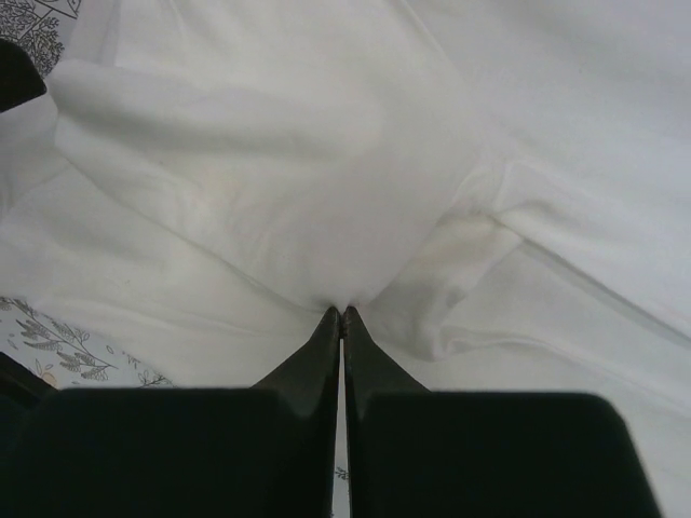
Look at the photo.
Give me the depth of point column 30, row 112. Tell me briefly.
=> It's roughly 23.4 cm from the lens.
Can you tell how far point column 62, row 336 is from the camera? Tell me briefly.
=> 25.2 cm, roughly.
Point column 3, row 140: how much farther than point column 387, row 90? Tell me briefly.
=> Close to 5.8 cm.
